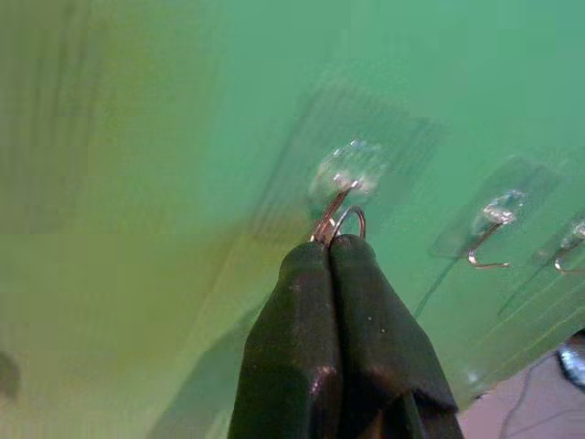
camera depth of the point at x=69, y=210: 85 mm.
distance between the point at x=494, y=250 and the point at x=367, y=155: 109 mm.
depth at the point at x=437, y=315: 211 mm.
